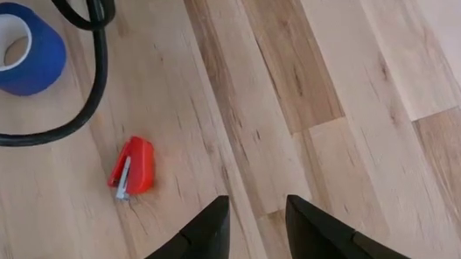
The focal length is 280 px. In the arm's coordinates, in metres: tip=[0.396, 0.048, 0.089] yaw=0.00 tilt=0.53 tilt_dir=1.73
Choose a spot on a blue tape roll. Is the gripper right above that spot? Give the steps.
Blue tape roll: pixel (6, 22)
Spot straight below the gripper: (261, 205)
Offset right in the picture ≈ -0.185 m
Offset up in the picture ≈ 0.133 m
Picture right, in the arm's axes = (cos(yaw), sin(yaw)) = (cos(0.00), sin(0.00)) = (1.000, 0.000)
Picture up, in the arm's axes = (-sin(yaw), cos(yaw)) = (0.000, 1.000)
Move = offset right · picture right + offset up · picture up = -0.185 · (1.000, 0.000) + 0.133 · (0.000, 1.000) = (-0.185, 0.133) m
New position = tip + move = (0.396, 0.048) + (-0.185, 0.133) = (0.211, 0.181) m
Distance to move = √((-0.185)² + 0.133²) = 0.228 m
Lined up (within 0.02 m)? 0.228 ≥ 0.02, so no
